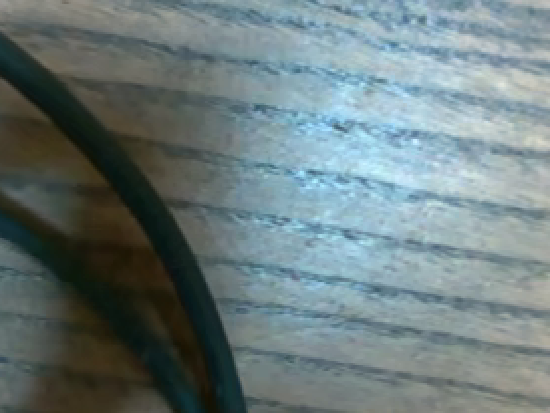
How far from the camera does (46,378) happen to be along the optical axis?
9.0 centimetres

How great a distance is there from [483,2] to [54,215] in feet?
0.233

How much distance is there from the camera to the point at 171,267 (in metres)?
0.091

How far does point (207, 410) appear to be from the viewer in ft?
0.306

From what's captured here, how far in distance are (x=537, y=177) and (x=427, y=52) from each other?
2.6 cm

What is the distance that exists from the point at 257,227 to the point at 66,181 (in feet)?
0.092

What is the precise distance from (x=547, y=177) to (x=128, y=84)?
65mm

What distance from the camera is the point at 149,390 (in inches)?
3.64

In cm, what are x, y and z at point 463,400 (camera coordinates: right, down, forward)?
(3.0, 3.0, 10.1)

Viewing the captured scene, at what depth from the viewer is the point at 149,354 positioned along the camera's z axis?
0.091m

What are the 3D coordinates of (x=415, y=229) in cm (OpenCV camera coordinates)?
(2.1, 0.4, 9.9)

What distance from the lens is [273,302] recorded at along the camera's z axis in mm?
96

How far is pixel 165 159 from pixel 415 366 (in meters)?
0.049

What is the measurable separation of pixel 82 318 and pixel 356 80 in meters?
0.053

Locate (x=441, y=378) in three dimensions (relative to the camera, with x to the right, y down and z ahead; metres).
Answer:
(0.026, 0.027, 0.100)

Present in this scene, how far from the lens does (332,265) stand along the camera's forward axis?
0.097 m

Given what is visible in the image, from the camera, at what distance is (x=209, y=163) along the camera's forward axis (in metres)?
0.094

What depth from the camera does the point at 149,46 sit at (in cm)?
9.3
